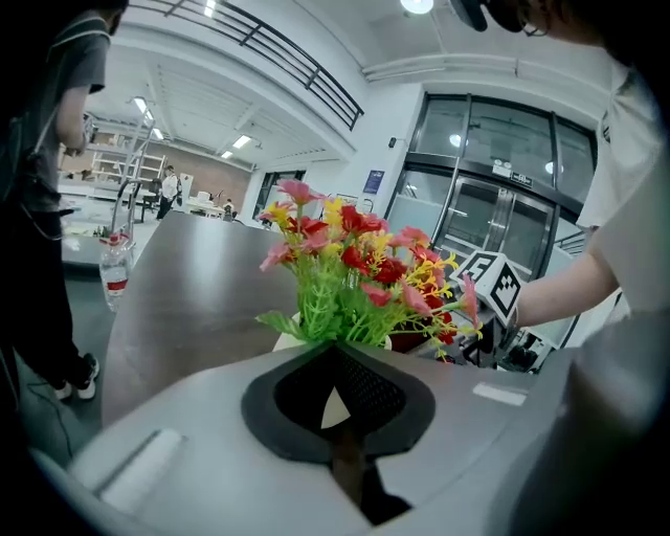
Range to the point at (338, 191)?
A) 3.1 m B) 4.6 m
A)

The point at (407, 187) — depth?
A) 10.1 m B) 19.9 m C) 2.6 m D) 5.1 m
C)

From this vantage point, how far off is the point at (276, 289)?
A) 0.6 m B) 1.8 m C) 0.3 m D) 1.0 m
C)

